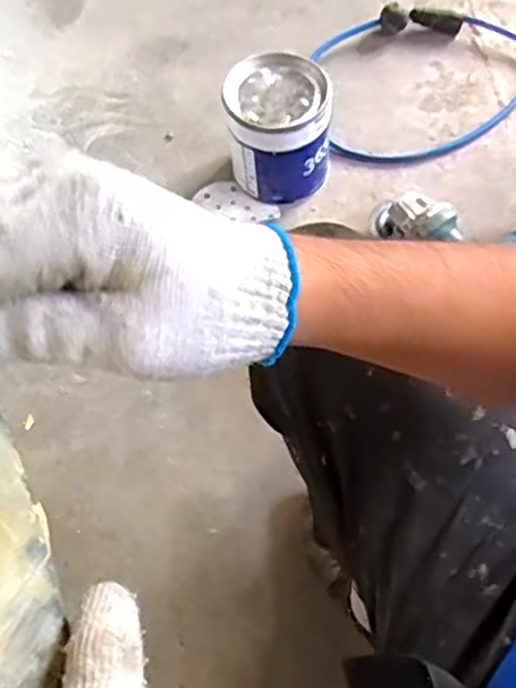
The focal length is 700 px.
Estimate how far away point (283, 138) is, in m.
0.973
